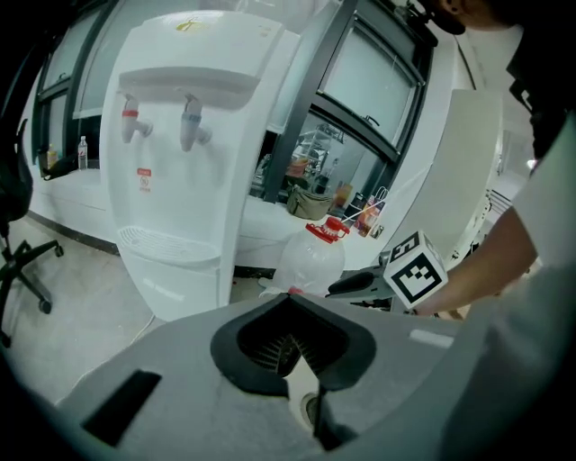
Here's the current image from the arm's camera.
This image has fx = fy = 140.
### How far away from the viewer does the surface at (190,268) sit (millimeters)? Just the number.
248

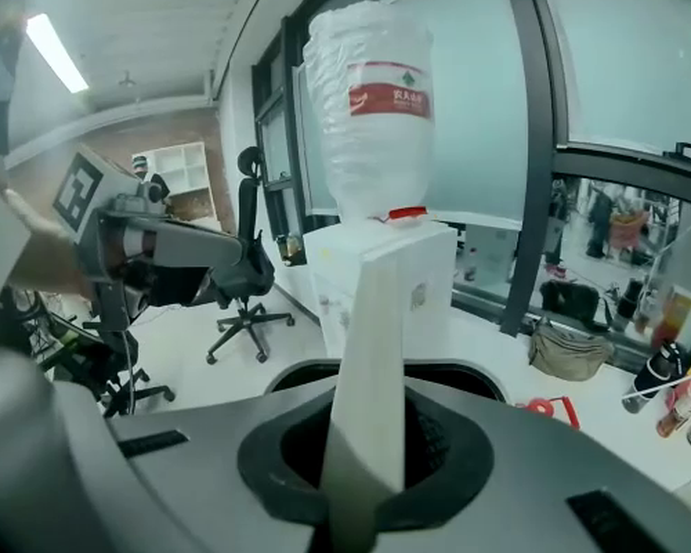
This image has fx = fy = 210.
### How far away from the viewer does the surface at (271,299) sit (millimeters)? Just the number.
1994

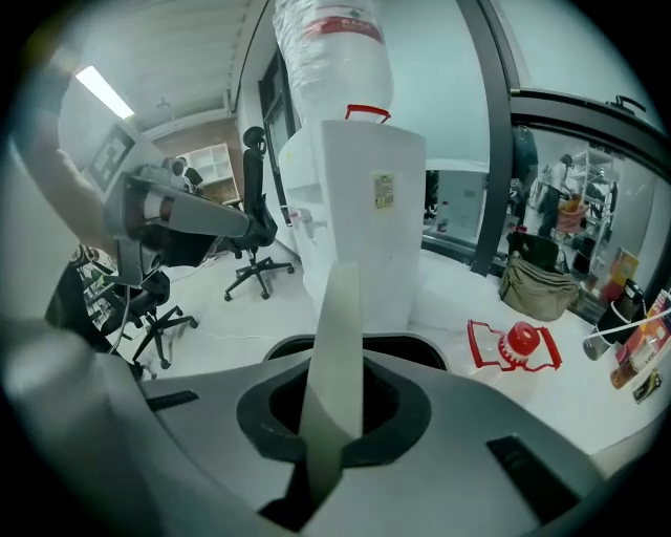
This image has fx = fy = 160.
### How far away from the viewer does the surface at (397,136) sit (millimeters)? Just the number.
249

